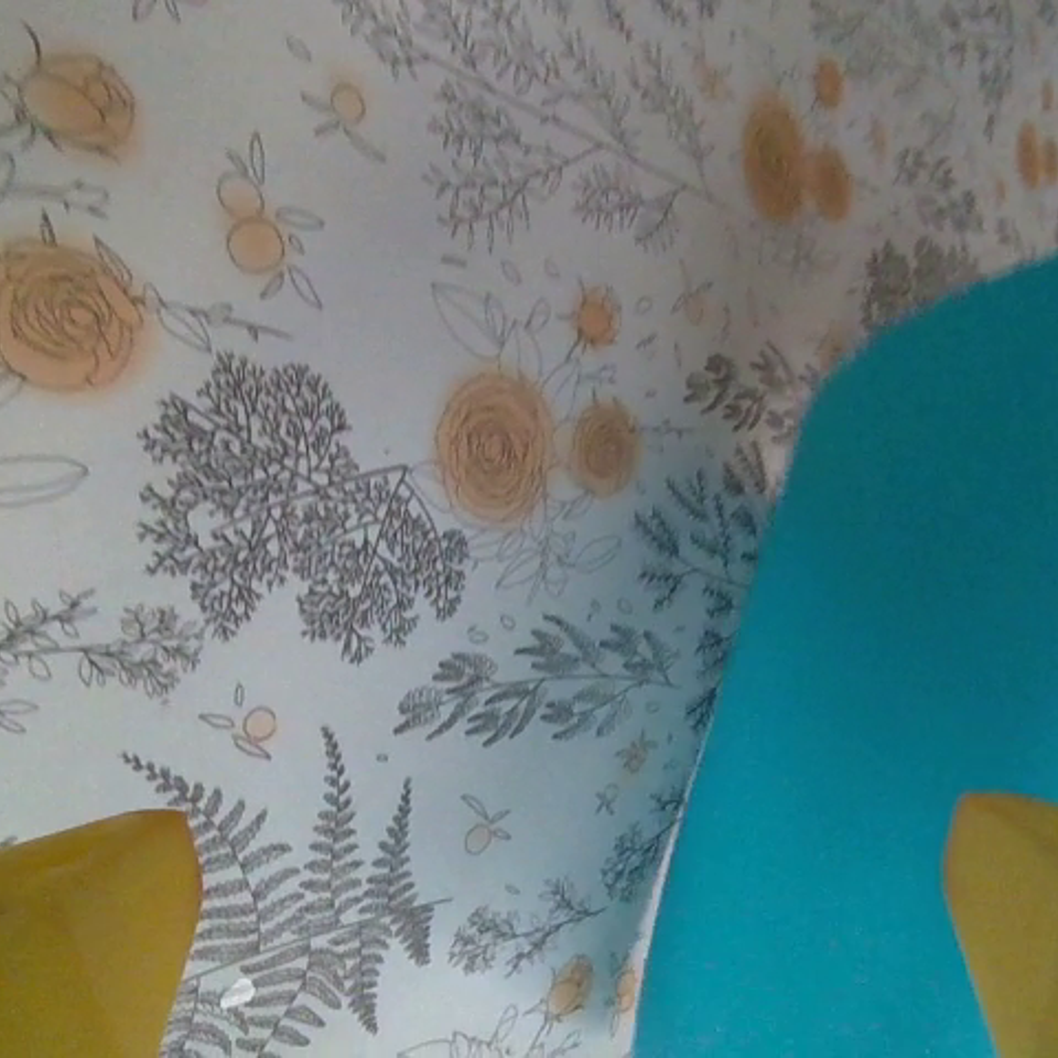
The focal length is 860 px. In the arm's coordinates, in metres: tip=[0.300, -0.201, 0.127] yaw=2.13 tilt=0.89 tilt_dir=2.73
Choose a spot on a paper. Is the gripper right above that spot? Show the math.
Paper: pixel (966, 664)
Going straight down, the gripper lands at: (175, 705)
Offset right in the picture ≈ 0.115 m
Offset up in the picture ≈ 0.006 m
Picture right, in the arm's axes = (cos(yaw), sin(yaw)) = (cos(2.13), sin(2.13)) = (-0.531, 0.848)
Picture up, in the arm's axes = (-sin(yaw), cos(yaw)) = (-0.848, -0.531)
Move = offset right × picture right + offset up × picture up = 0.115 × (-0.531, 0.848) + 0.006 × (-0.848, -0.531) = (-0.066, 0.094) m
New position = tip + move = (0.300, -0.201) + (-0.066, 0.094) = (0.234, -0.107) m
Length of the move = √((-0.066)² + 0.094²) = 0.115 m
Lined up (within 0.02 m)? 0.115 ≥ 0.02, so no
